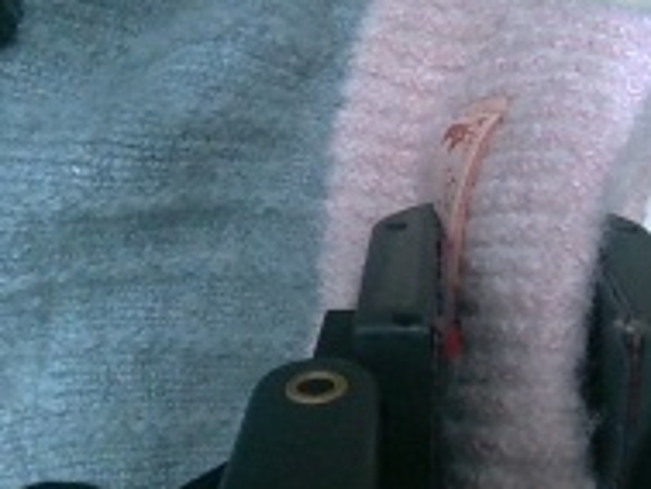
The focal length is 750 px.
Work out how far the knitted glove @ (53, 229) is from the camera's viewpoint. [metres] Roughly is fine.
Roughly 0.11 metres.
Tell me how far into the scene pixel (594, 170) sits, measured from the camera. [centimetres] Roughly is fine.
Roughly 9 centimetres.
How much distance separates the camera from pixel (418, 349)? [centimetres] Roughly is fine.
Roughly 7 centimetres.
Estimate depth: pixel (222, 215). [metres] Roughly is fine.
Roughly 0.12 metres.
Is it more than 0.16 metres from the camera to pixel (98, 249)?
No.
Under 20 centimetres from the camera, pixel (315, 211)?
Yes.
